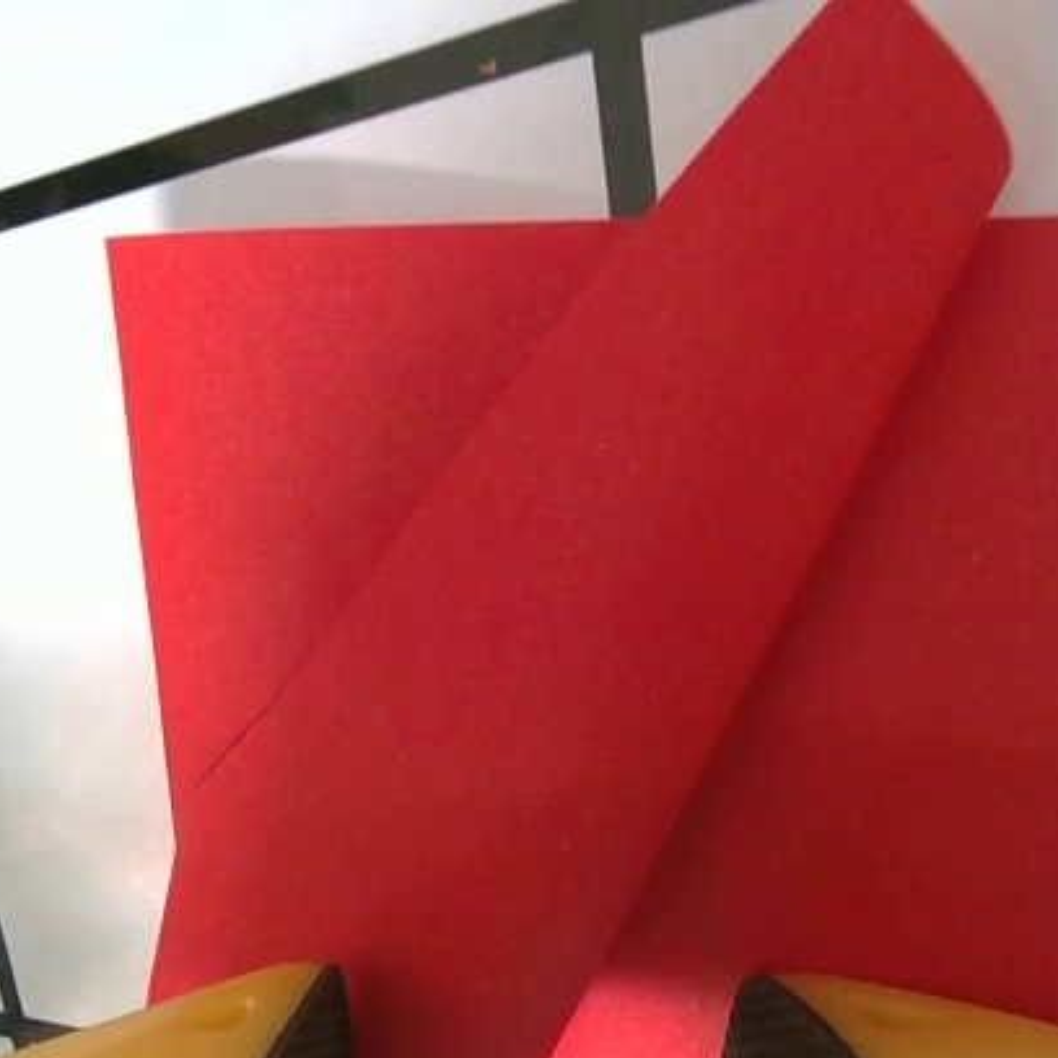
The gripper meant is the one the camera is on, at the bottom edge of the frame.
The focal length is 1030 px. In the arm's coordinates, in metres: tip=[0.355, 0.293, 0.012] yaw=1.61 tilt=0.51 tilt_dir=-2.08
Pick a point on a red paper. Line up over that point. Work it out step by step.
Red paper: pixel (452, 672)
Going straight down, the gripper lands at: (558, 1011)
Error right in the image: about -0.009 m
Error up in the image: about 0.031 m
Image right, in the arm's axes = (cos(yaw), sin(yaw)) = (cos(1.61), sin(1.61)) = (-0.039, 0.999)
Image up, in the arm's axes = (-sin(yaw), cos(yaw)) = (-0.999, -0.039)
Move = error right * image right + error up * image up = -0.009 * (-0.039, 0.999) + 0.031 * (-0.999, -0.039) = (-0.031, -0.010) m
New position = tip + move = (0.355, 0.293) + (-0.031, -0.010) = (0.324, 0.283) m
Distance to move = sqrt((-0.031)^2 + (-0.010)^2) = 0.033 m
Already lined up (within 0.02 m)? 0.033 >= 0.02, so no
